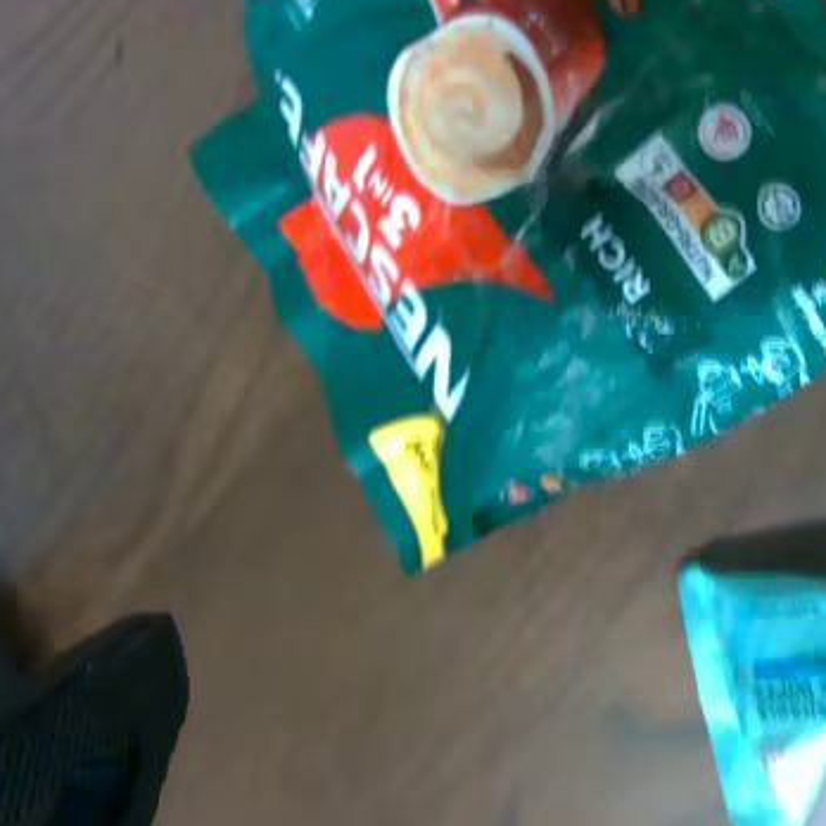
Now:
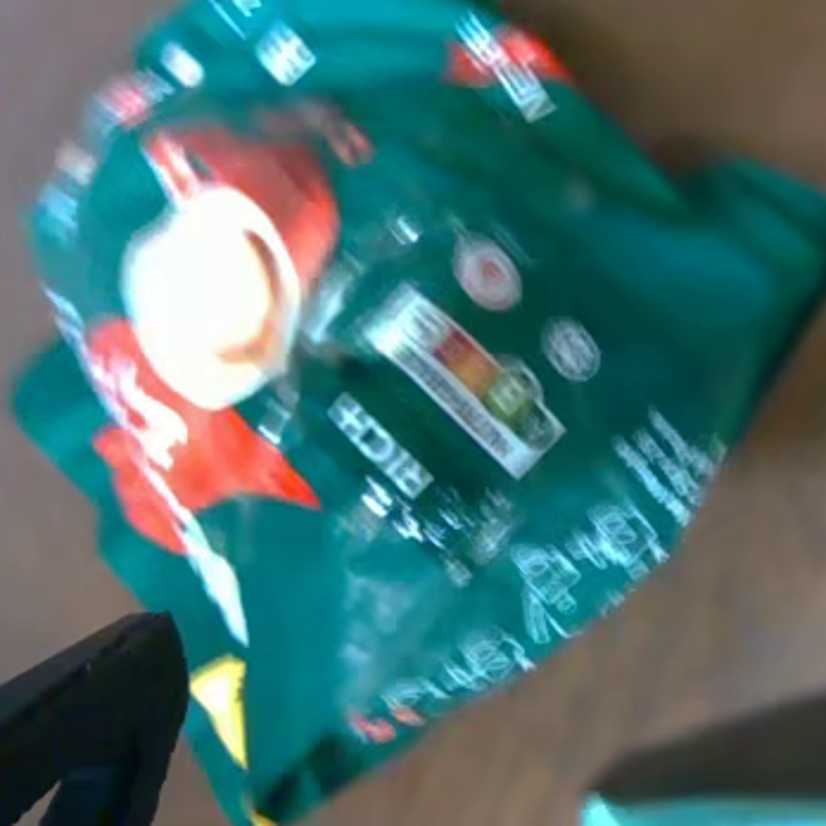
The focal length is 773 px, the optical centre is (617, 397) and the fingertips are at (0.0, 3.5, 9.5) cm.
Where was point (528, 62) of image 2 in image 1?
out of view
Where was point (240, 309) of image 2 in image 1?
[497, 123]
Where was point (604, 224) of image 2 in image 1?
out of view
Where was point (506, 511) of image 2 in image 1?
[699, 326]
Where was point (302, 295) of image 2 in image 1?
[560, 121]
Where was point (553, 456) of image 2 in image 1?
[743, 288]
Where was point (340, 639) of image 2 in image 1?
[553, 407]
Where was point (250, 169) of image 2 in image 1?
out of view
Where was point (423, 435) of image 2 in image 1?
[648, 254]
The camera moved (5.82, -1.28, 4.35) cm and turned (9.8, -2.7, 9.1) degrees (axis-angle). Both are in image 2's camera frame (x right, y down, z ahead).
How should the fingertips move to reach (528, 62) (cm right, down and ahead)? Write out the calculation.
In image 1: out of view, so can't triangulate
Depth by eye ≈ 18.7 cm
Right of the camera = (x − centre x) × depth ÷ focal length = (528 − 617) × 18.7 ÷ 773 = -2.2 cm
Down from the camera = (y − centre y) × depth ÷ focal length = (62 − 397) × 18.7 ÷ 773 = -8.1 cm
Offset = (right, down, depth) − fingertips = (-2.2, -8.1, 18.7) − (0.0, 3.5, 9.5) = (-2.2, -11.6, 9.2) cm
If I closed now, would that point be between the fingertips? no
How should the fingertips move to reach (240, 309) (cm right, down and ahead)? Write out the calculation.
In image 1: (497, 123)
Lens distortion: small
Corrected for the turn = (497, 123) rotated by (-9.8, 2.7, -9.1) degrees = (509, 284)
Parallax in x = 509 − 240 = 269 px
Pixels from centre = 509 − 617 = -108 px
Depth = (focal length × move right − pixels from centre × move ahead) ÷ parallax = (773 × 5.82 − (-108) × 4.35) ÷ 269 = (4498.86 − (-469.8)) ÷ 269 = 4968.66 ÷ 269 = 18.5 cm
Right of the camera = (x − centre x) × depth ÷ focal length = (240 − 617) × 18.5 ÷ 773 = -9.0 cm
Down from the camera = (y − centre y) × depth ÷ focal length = (309 − 397) × 18.5 ÷ 773 = -2.1 cm
Offset = (right, down, depth) − fingertips = (-9.0, -2.1, 18.5) − (0.0, 3.5, 9.5) = (-9.0, -5.6, 9.0) cm
If I closed now, would that point be between the fingertips? no
